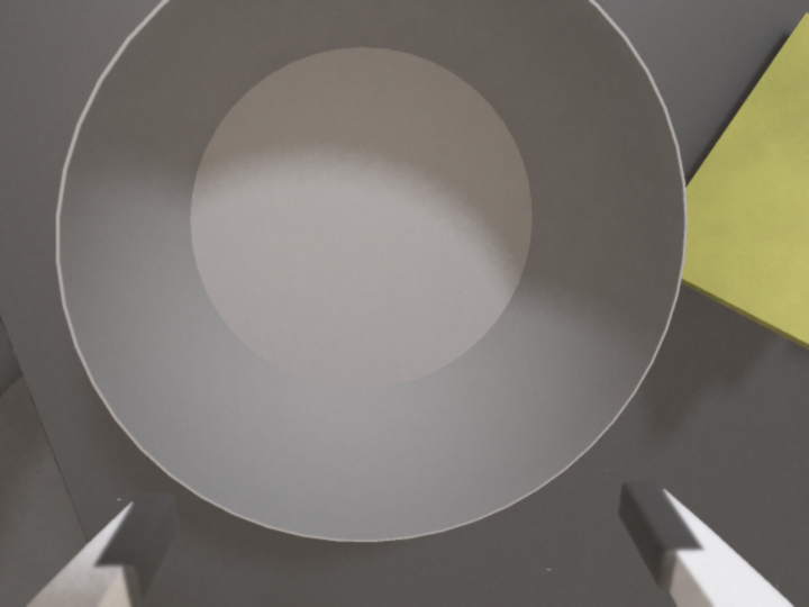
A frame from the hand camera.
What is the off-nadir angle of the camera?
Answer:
20°
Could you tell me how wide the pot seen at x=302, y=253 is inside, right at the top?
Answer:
8.9 in
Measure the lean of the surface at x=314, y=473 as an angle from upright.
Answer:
11°
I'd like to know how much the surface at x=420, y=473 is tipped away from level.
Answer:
79°
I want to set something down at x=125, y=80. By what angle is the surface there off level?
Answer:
85°
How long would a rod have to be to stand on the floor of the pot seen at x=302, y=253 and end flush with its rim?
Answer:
3.6 in
